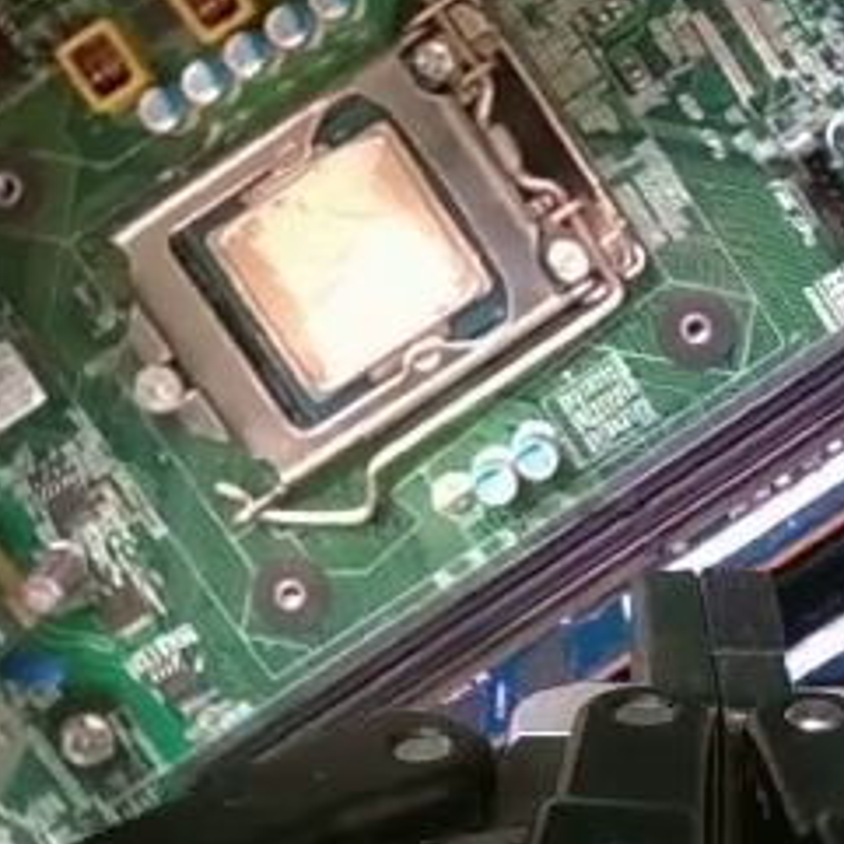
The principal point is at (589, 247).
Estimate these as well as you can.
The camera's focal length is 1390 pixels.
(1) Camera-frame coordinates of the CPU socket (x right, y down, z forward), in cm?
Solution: (-2.8, 0.0, 20.5)
